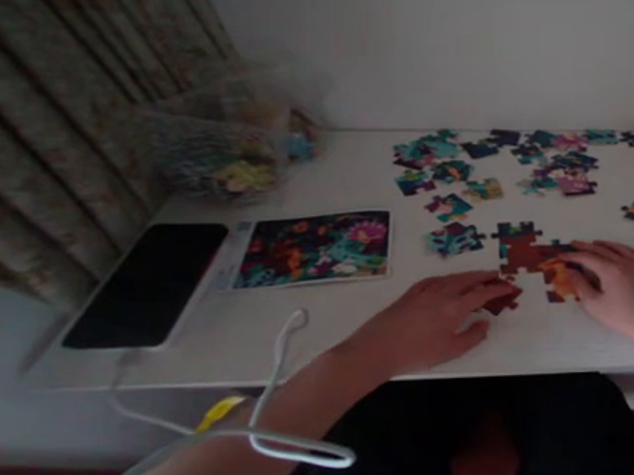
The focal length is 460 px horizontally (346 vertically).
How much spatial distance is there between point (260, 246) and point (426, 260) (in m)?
0.196

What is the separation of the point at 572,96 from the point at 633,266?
0.419 m

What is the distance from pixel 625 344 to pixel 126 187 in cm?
56.6

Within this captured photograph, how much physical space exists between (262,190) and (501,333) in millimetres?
381

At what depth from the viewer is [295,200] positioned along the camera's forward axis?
652 millimetres

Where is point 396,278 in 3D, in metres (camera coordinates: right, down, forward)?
(0.080, 0.060, 0.518)

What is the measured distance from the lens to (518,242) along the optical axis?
0.504 metres

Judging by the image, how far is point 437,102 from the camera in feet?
2.210

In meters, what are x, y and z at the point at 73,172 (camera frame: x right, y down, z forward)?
(-0.195, -0.082, 0.536)

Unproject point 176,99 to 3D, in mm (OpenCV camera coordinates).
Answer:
(-153, -219, 646)

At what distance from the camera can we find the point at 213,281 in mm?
584

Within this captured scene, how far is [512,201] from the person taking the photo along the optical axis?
548 mm

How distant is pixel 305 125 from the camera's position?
0.690 metres

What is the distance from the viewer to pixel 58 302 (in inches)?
23.48

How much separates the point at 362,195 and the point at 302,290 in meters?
0.176

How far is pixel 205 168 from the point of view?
0.636m

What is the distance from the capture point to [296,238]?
608 millimetres
